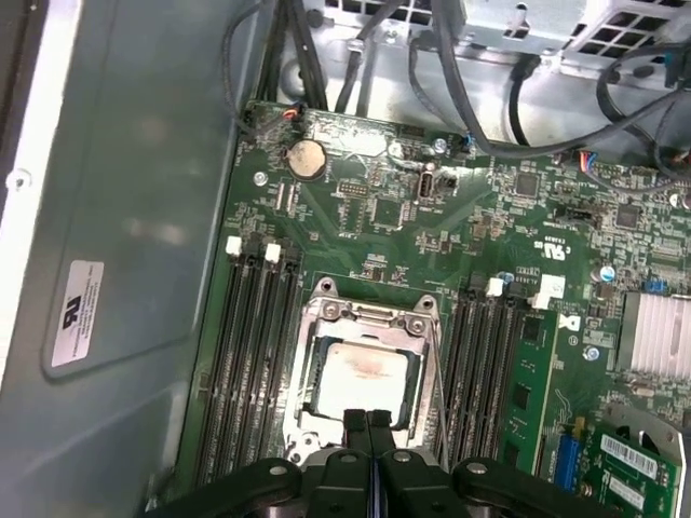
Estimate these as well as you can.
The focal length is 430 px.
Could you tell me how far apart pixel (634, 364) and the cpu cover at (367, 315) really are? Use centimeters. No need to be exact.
I get 14 cm.

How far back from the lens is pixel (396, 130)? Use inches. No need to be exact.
Close to 9 in.

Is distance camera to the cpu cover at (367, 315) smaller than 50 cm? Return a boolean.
true

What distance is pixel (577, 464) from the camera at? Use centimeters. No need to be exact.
Around 22 cm.

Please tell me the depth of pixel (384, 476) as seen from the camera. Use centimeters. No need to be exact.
Maybe 11 cm.

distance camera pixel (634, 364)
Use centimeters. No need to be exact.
Depth: 22 cm.

